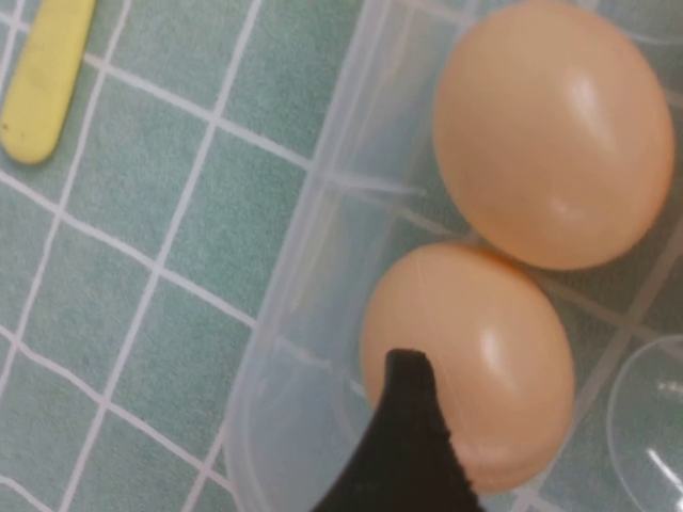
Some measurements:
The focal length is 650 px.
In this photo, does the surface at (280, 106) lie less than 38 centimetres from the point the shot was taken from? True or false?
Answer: true
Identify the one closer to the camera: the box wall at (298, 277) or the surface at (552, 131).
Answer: the surface at (552, 131)
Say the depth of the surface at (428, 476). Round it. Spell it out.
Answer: seven centimetres
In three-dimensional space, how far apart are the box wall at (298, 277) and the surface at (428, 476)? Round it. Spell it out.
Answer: ten centimetres
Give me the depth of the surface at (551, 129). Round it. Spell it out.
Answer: eleven centimetres
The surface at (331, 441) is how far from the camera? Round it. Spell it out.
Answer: seventeen centimetres
